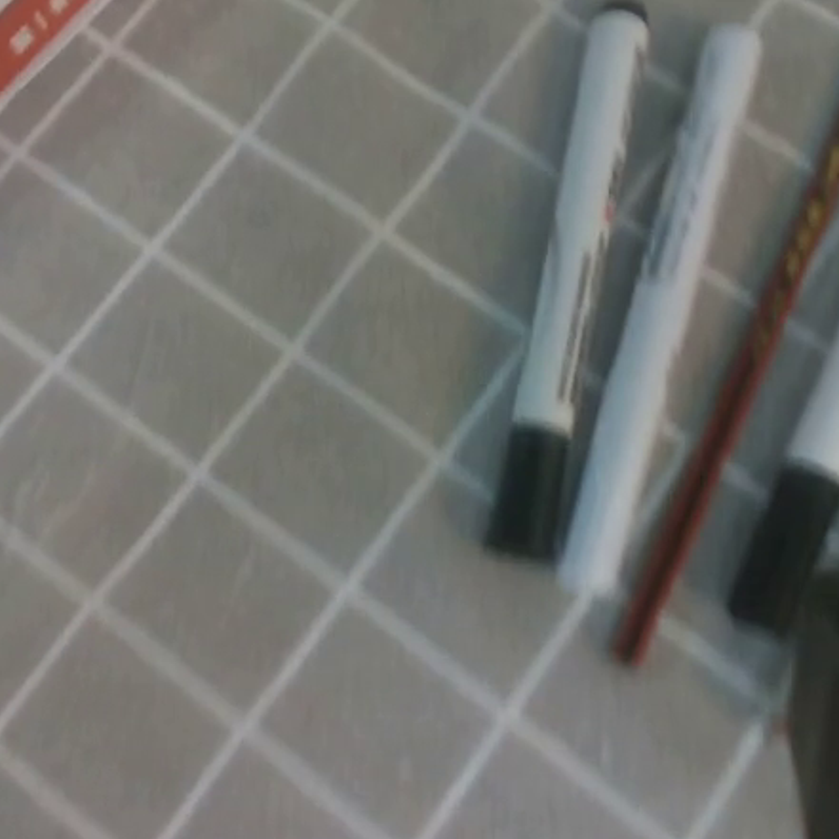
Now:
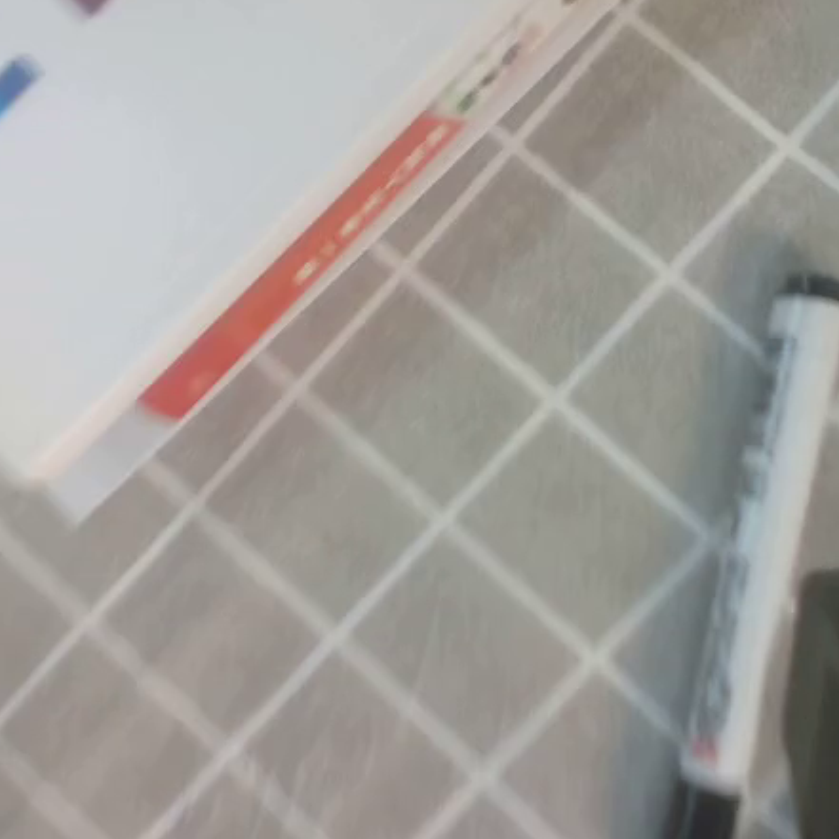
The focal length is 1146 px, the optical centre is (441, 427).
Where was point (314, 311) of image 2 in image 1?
[32, 88]
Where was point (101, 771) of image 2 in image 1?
out of view
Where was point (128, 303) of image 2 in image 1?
out of view
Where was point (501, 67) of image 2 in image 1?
out of view
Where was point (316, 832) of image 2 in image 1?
[39, 547]
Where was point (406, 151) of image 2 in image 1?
out of view
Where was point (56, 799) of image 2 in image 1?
out of view
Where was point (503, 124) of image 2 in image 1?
out of view
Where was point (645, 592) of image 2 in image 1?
[338, 288]
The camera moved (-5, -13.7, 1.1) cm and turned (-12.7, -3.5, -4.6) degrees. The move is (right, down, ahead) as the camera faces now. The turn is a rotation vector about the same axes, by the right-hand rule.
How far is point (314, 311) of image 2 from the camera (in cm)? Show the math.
Same point in image 1: (32, 88)
Lens distortion: small
Without the rotation = (32, 88) rotated by (12.7, 3.5, 4.6) degrees = (114, -235)
Parallax in y = -235 − 311 = -546 px
Pixels from centre = -235 − 427 = -662 px
Depth = (focal length × move down − pixels from centre × move ahead) / parallax = (1146 × (-13.7) − (-662) × 1.1) / (-546) = (-15700.2 − (-728.2)) / (-546) = -14972 / (-546) = 27.4 cm
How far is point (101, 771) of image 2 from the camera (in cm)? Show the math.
Same point in image 1: out of view, so can't triangulate
Depth by eye ≈ 28.1 cm
